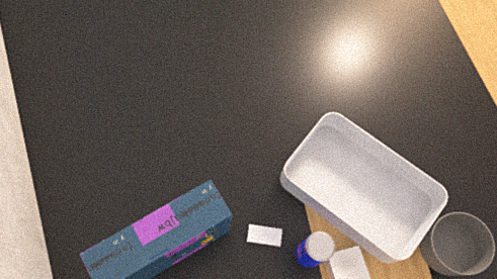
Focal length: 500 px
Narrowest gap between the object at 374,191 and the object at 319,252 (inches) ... 2.1
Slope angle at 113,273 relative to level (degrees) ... 0
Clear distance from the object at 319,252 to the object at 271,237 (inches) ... 1.3
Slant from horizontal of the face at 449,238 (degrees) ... 0
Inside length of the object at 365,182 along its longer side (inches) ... 11.3
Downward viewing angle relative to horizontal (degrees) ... 70
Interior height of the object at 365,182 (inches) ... 2.8
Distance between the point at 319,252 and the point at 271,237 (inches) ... 5.9
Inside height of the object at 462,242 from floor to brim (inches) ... 2.5
